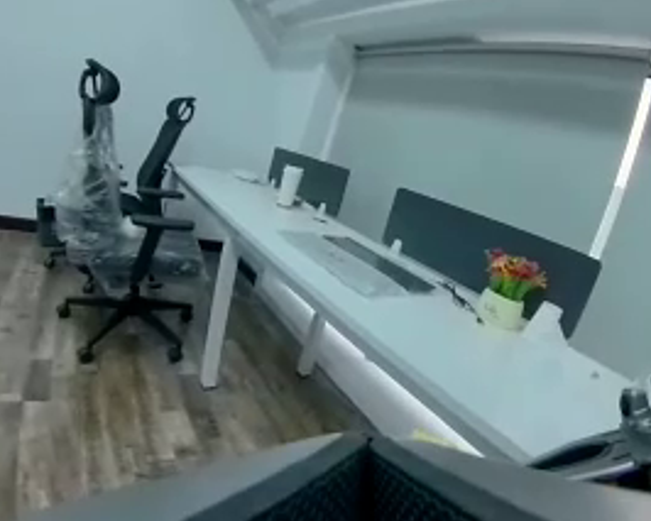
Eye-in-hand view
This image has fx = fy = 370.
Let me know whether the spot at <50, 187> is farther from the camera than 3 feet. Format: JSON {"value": true}
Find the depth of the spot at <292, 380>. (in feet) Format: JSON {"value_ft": 5.7}
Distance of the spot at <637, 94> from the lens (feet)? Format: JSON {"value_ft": 3.1}
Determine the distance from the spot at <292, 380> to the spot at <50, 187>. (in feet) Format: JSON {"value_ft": 7.0}
